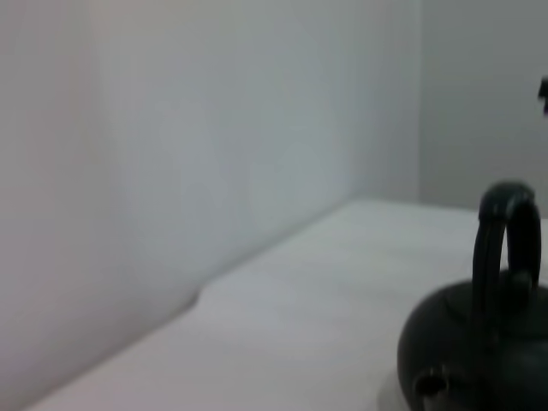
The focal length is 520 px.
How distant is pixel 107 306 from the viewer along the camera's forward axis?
0.458 meters

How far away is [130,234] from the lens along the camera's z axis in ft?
1.516

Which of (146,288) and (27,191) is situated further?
(146,288)

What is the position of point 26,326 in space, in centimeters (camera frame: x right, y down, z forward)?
(-18.4, 9.1, 40.0)

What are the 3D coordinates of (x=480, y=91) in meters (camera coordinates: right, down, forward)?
(0.326, -0.179, 0.807)

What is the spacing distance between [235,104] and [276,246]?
19.0 centimetres

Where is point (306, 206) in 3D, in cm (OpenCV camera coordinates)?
(4.9, -0.1, 67.6)

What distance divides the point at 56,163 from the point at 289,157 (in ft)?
0.984

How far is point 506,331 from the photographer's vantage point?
0.279m

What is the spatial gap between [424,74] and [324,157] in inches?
11.53

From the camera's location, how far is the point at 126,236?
458mm

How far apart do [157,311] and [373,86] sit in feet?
1.473

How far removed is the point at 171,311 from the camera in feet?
1.713

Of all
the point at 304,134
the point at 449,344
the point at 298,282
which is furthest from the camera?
the point at 304,134

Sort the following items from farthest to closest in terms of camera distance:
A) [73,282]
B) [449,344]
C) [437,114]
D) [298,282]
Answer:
[437,114]
[298,282]
[73,282]
[449,344]

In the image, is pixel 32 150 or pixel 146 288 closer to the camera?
pixel 32 150

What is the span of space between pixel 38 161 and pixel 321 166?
1.268 ft

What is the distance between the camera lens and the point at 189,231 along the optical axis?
1.702ft

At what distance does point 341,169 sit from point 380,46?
186mm

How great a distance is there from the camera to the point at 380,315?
47.1 cm

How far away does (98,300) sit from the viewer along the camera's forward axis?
1.470 ft

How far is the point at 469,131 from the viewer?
2.745 feet

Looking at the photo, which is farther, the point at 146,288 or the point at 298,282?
the point at 298,282
